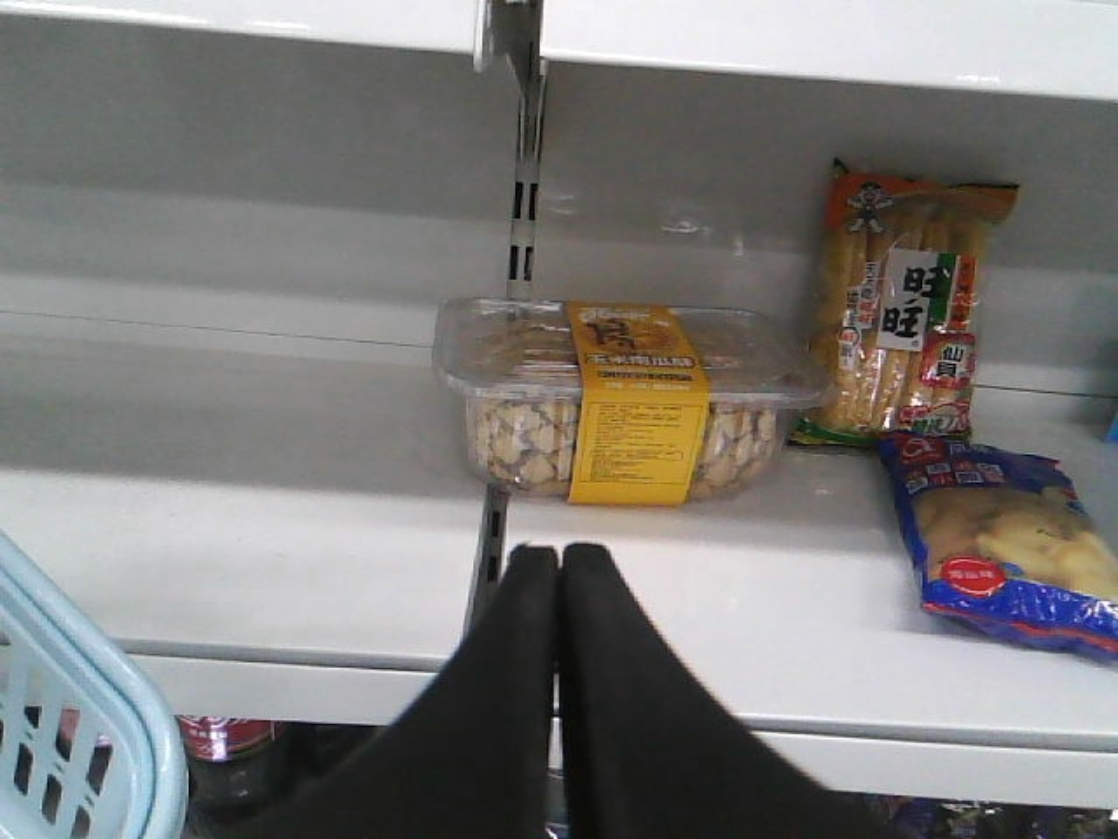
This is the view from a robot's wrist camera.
Is the yellow label at [647, 392] more than 20 centimetres in width?

no

Of the light blue basket at [75, 694] and the yellow label at [647, 392], which sits deeper in the scene?

The more distant is the yellow label.

